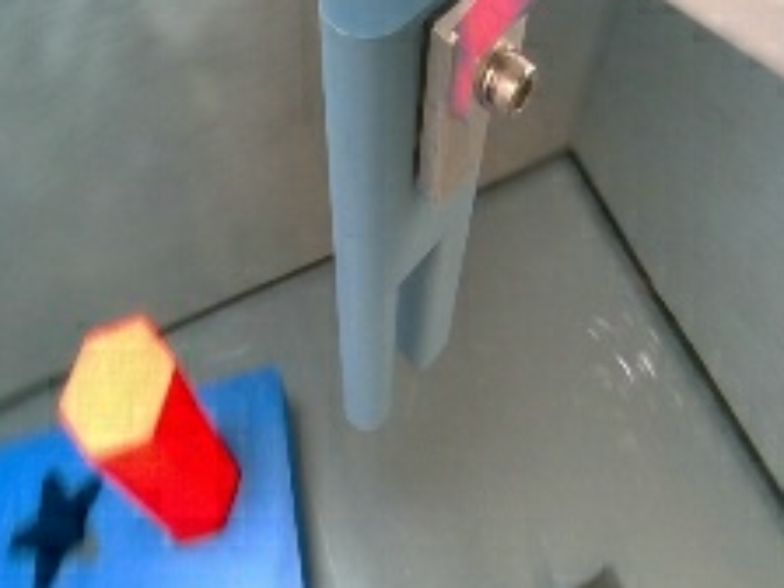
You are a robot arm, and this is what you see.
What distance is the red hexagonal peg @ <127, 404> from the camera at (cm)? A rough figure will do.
19 cm
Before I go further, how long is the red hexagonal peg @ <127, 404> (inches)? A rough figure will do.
4 in
